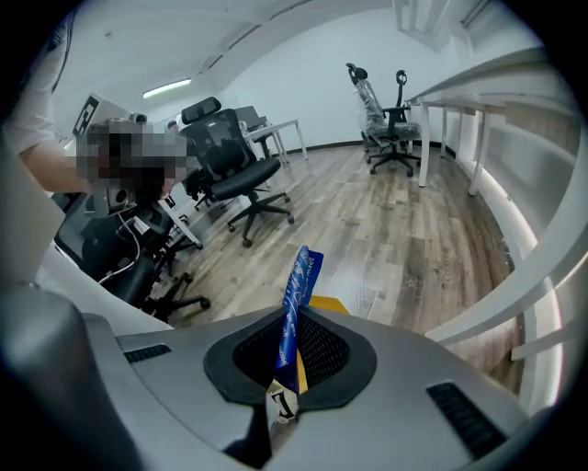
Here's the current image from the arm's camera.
- The blue wrapper at column 299, row 294 is how far from the camera? I need it in inches. Tell me briefly.
- Depth: 4.2 inches.
- Point column 254, row 299 is how far from the camera? I need it in inches. Tell me briefly.
- Depth: 27.6 inches.
- Point column 265, row 116 is how far from the camera? I need it in inches. Tell me briefly.
- Depth: 77.4 inches.
- Point column 349, row 114 is how far from the camera? I need it in inches. Tell me briefly.
- Depth: 78.2 inches.
- Point column 409, row 210 is how far from the camera? I need it in inches. Tell me briefly.
- Depth: 31.2 inches.
- Point column 411, row 294 is how far from the camera? I need it in inches. Tell me briefly.
- Depth: 18.2 inches.
- Looking at this photo, what's the depth of point column 374, row 147? I need it in inches. Answer in a sentence.
- The depth is 79.1 inches.
- what depth is point column 287, row 212 at
I need it in inches. Answer in a sentence.
- It's roughly 42.0 inches from the lens.
